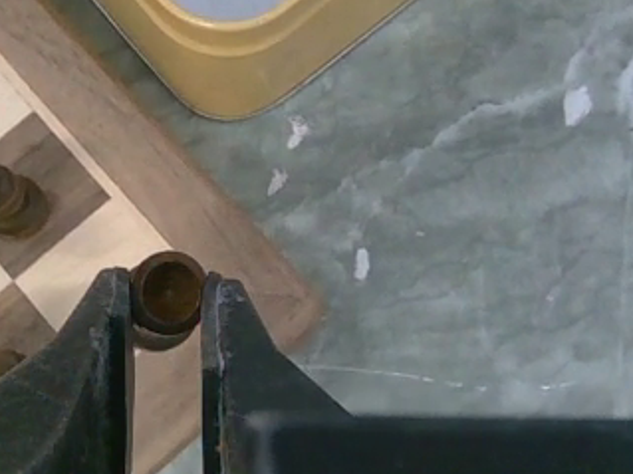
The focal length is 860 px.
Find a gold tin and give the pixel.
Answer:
(310,50)

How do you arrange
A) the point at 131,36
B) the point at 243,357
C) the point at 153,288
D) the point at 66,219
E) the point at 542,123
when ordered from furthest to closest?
the point at 542,123, the point at 131,36, the point at 66,219, the point at 153,288, the point at 243,357

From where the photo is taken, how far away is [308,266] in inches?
9.17

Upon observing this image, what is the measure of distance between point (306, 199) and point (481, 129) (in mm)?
53

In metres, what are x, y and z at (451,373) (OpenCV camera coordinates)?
(0.034, 0.035, 0.231)

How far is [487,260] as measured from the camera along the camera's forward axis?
0.238 metres

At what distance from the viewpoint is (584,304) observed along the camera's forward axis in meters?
0.238

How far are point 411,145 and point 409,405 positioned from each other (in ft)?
0.229

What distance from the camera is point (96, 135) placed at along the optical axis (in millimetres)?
208

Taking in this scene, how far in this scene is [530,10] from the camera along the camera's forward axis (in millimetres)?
253

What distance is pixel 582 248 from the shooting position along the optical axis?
0.241m

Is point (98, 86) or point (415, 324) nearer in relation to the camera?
point (98, 86)

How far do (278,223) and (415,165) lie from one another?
0.041 meters

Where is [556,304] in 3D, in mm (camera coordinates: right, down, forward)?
(62, 17, 237)

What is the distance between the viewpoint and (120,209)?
0.205 metres

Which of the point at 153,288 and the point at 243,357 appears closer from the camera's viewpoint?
the point at 243,357

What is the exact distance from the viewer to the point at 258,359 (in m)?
0.105

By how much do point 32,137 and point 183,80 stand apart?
0.134ft
